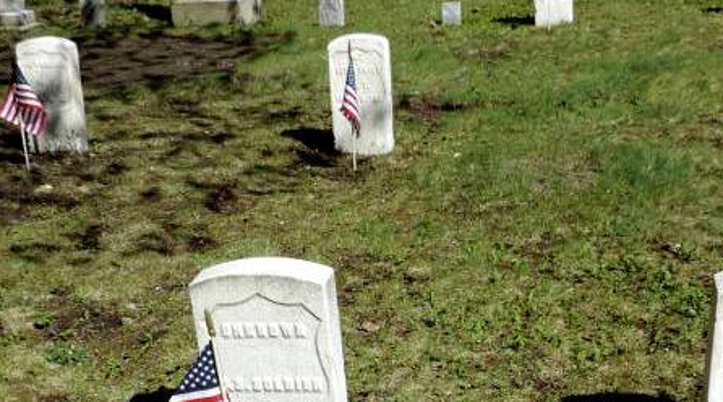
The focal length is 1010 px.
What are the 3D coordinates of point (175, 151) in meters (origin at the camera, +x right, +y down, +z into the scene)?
(-1.99, -0.53, 10.74)

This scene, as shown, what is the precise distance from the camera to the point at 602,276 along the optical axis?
792cm

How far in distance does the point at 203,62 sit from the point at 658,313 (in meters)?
8.53

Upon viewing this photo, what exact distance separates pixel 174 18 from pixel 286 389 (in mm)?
11639

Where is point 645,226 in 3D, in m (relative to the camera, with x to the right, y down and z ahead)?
(2.38, 0.21, 8.67)

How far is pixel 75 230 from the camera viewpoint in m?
8.83

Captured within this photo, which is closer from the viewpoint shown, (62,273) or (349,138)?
(62,273)

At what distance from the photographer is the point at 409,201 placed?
9391mm

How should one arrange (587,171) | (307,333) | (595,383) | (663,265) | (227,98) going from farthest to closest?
(227,98) → (587,171) → (663,265) → (595,383) → (307,333)

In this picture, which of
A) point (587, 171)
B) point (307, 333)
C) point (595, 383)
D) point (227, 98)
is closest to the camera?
point (307, 333)

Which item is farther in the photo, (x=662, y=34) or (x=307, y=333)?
(x=662, y=34)

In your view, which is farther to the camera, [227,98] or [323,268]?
[227,98]

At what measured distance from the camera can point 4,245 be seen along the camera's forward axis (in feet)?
27.9

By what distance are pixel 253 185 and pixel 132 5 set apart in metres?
8.89

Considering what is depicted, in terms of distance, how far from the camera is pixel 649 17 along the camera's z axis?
15.6 meters

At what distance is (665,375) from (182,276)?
3.71m

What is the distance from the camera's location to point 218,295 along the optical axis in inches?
212

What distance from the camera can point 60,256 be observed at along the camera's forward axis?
836 centimetres

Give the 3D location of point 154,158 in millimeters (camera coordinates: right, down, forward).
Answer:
(-2183, -454, 10559)

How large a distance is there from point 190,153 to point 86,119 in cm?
178

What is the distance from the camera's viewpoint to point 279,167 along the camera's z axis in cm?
1032

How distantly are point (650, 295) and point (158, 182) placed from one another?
15.8 feet

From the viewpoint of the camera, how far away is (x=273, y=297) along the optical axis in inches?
210
